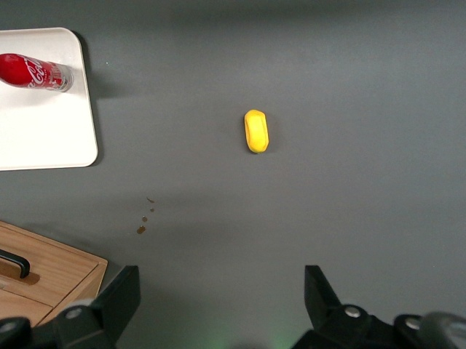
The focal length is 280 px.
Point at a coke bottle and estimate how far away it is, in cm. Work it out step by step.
Position in the image: (25, 72)
Opposite edges: (34, 88), (37, 60)
Span in the image = √((37 - 34)² + (88 - 60)²) = 28 px
Actual span ≈ 4.7 cm
Distance from the camera = focal length × actual span / span in the image = 280 × 4.7 / 28 = 47.0 cm
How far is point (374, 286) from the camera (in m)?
0.647
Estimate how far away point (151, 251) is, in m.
0.633
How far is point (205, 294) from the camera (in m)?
0.656
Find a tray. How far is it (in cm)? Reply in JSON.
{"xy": [47, 132], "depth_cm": 57.3}
